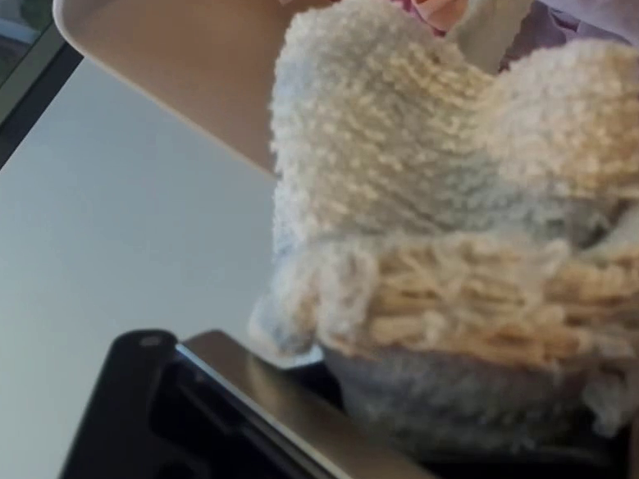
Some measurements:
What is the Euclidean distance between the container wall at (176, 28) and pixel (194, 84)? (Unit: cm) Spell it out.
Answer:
Four centimetres.
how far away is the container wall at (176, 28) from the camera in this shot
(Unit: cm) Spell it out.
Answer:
Thirty-eight centimetres.
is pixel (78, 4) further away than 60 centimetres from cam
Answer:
No.
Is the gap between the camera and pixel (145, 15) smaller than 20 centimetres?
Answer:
No.
